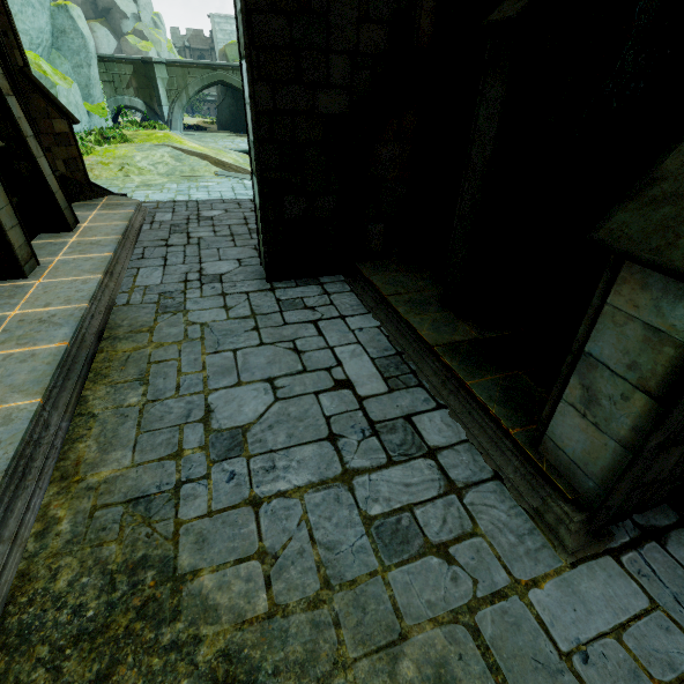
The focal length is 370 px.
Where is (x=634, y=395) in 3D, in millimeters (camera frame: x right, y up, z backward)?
(2144, -391, -2651)

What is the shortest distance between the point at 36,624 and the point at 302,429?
247 cm

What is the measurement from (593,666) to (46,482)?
4675 mm

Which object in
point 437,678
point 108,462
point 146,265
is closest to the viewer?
point 437,678

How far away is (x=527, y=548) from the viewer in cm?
314

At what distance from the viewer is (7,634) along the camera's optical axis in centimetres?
263

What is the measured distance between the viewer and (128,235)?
29.5ft

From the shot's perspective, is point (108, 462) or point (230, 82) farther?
point (230, 82)

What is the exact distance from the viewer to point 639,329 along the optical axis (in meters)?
2.54

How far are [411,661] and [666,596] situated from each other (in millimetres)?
2077

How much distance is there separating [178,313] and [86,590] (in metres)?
4.20

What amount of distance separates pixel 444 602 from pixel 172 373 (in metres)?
4.00

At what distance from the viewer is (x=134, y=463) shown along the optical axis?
379cm

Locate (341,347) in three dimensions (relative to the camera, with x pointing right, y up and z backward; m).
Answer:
(0.00, -0.07, -5.55)

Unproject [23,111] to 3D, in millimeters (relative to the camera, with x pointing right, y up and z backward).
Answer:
(-6551, 4758, -7711)

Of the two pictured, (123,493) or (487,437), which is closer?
(123,493)

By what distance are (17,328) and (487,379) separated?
6.33 metres

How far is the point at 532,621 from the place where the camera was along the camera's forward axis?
8.89ft

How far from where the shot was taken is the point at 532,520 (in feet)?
11.0

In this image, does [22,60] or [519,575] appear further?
[22,60]

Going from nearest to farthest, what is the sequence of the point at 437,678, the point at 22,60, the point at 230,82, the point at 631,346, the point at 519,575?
the point at 437,678
the point at 631,346
the point at 519,575
the point at 22,60
the point at 230,82

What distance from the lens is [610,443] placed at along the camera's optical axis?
2.90m

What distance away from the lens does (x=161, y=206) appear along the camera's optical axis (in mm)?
11758
